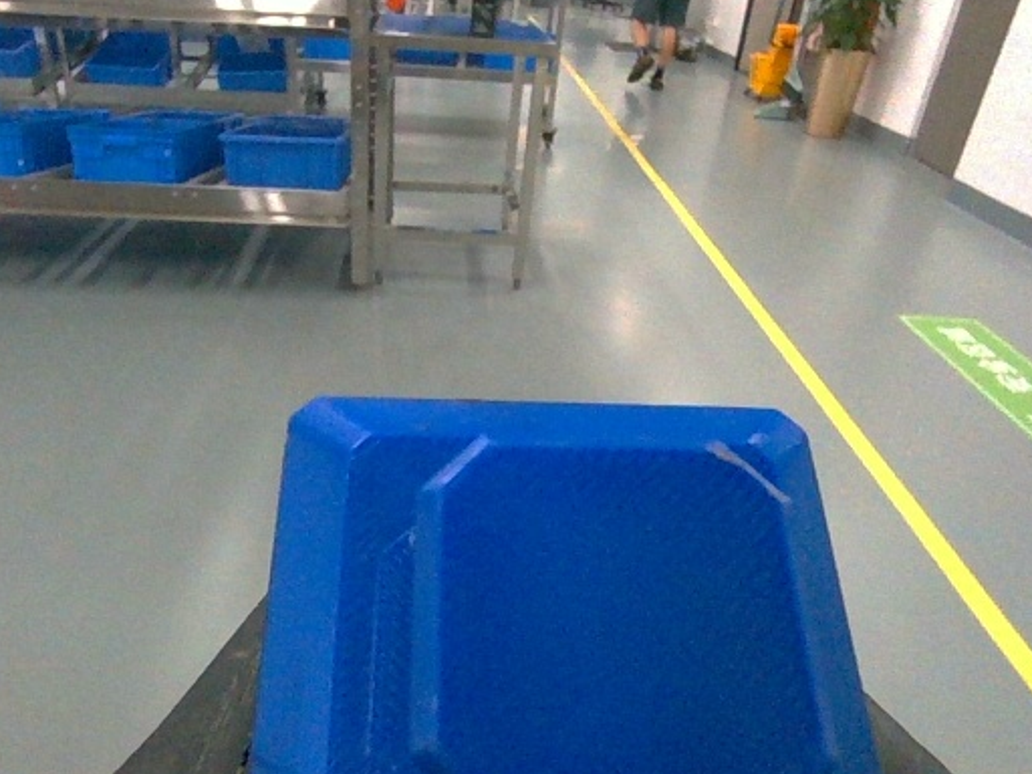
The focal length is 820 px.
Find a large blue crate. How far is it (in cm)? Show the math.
Position in the image: (261, 162)
Opposite edges: (224, 152), (349, 152)
Apparent size = 349 - 224 = 125 px
Actual size ~ 36.3 cm
Distance from the camera = focal length * actual size / apparent size = 820 * 36.3 / 125 = 238.1 cm
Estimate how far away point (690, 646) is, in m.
0.06
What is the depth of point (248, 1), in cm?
212.7
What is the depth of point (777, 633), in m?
0.06
